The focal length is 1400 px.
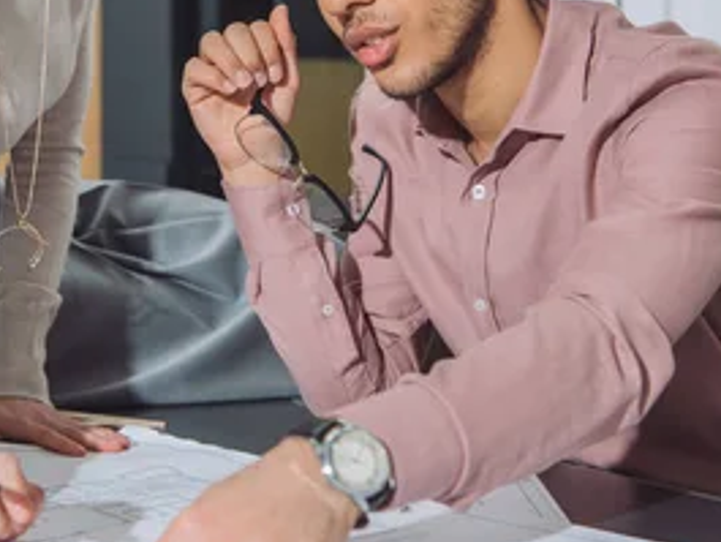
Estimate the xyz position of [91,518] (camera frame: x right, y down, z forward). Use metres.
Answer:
(-0.15, 0.14, 0.78)

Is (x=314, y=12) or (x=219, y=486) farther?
(x=314, y=12)

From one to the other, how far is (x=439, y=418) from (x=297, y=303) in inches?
17.4

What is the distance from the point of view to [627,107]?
107cm

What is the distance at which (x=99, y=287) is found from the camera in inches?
54.6

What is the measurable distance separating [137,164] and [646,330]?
415 cm

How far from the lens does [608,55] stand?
1.11 metres

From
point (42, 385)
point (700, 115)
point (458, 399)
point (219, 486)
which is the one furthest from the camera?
point (42, 385)

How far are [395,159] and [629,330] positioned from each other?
0.46 m

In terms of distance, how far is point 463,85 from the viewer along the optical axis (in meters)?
1.18

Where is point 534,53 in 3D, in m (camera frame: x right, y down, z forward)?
(0.15, -0.18, 1.18)

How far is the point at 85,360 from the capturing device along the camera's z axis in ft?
4.27

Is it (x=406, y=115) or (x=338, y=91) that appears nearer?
(x=406, y=115)

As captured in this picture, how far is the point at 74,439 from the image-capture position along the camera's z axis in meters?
0.98

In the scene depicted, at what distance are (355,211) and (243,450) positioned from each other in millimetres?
407

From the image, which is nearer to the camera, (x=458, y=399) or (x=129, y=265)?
(x=458, y=399)

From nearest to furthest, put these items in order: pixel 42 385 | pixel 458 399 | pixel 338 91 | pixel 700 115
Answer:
pixel 458 399 → pixel 700 115 → pixel 42 385 → pixel 338 91

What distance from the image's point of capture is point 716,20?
2.72 m

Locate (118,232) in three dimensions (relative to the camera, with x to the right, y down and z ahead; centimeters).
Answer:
(-26, -4, 150)

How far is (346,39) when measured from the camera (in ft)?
3.56

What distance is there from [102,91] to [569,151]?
3535 millimetres

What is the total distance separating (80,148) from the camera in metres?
1.49

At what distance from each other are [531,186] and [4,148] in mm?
584
